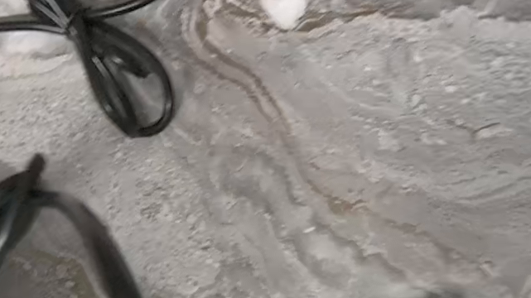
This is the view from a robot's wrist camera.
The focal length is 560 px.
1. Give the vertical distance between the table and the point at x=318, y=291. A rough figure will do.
0 mm.
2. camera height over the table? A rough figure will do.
241 mm.
